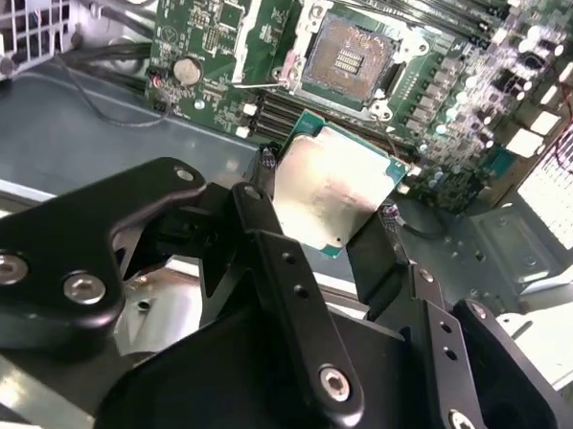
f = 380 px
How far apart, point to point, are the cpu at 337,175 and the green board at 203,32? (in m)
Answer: 0.197m
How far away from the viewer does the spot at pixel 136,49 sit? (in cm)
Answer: 29.9cm
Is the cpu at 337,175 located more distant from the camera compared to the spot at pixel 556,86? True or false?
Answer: false
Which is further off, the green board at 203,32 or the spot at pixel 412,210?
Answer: the spot at pixel 412,210
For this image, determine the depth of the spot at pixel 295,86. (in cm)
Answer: 29.8cm
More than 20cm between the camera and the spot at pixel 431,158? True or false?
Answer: true
